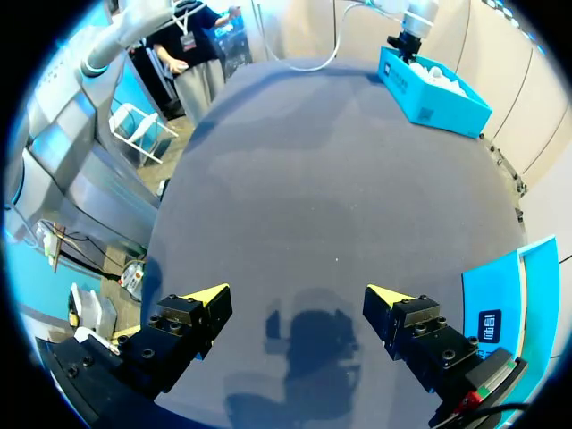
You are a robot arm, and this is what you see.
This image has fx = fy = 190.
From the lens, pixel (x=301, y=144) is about 39.3 cm away.
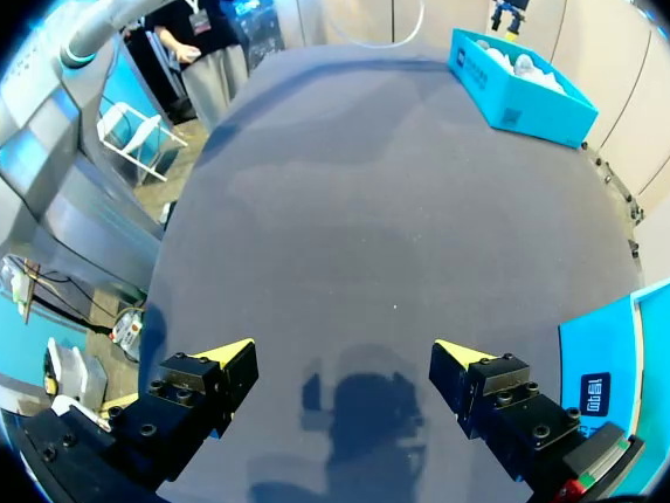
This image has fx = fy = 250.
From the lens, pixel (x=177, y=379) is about 6.5 cm away.
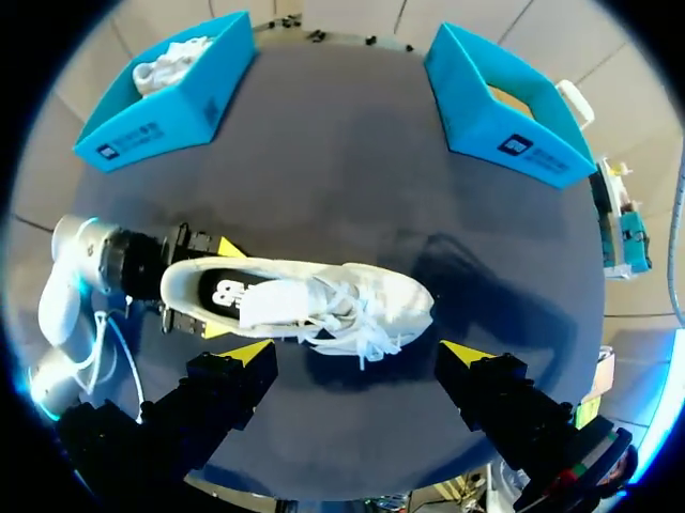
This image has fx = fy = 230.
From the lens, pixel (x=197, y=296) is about 21.5 cm away.
